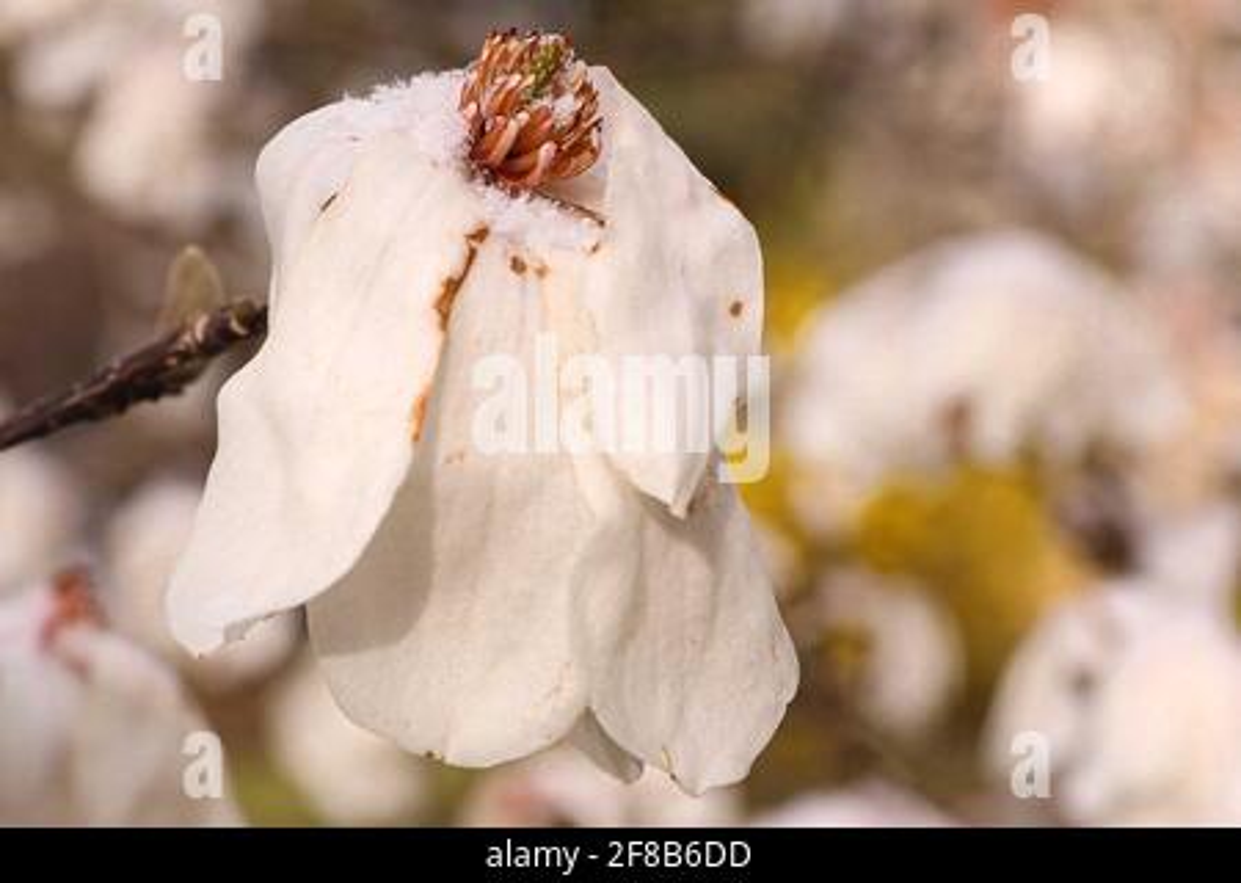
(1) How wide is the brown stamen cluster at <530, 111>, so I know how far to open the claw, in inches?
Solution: 0.6
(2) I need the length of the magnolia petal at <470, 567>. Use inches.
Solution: 2.4
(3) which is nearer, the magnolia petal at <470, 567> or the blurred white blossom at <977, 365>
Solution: magnolia petal
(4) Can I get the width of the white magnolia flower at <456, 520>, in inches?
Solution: 3.4
